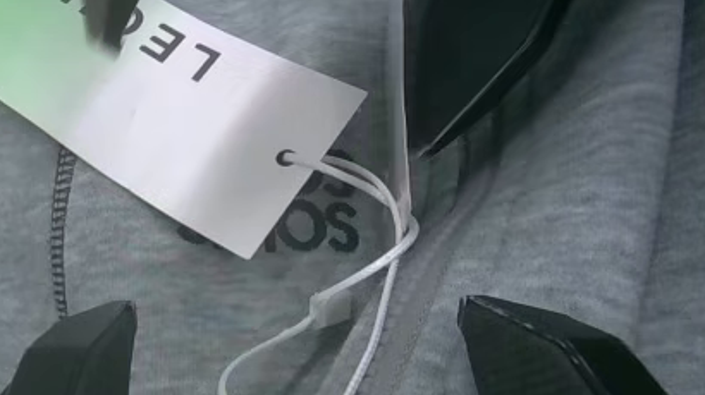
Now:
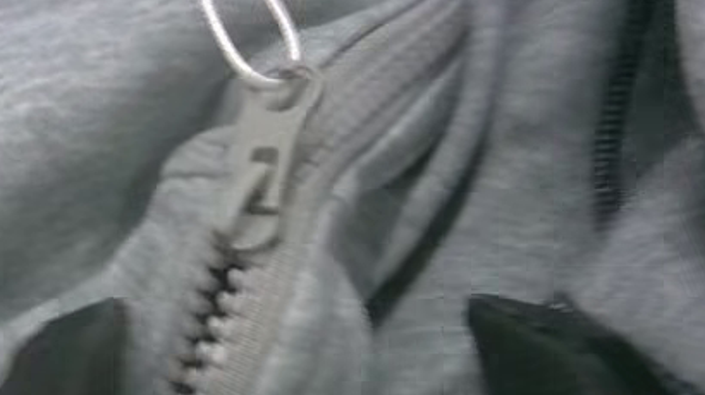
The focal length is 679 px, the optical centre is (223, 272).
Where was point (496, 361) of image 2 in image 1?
on the gripper
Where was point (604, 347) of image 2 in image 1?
on the gripper
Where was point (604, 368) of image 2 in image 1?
on the gripper
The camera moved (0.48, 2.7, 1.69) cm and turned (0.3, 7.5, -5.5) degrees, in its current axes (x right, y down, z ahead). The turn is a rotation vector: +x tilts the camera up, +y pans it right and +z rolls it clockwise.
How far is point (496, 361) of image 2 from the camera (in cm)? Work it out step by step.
In image 1: it moves with the camera, so can't triangulate
Estimated depth: about 8.8 cm
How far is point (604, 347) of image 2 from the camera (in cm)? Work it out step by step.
In image 1: it moves with the camera, so can't triangulate
Estimated depth: about 7.4 cm
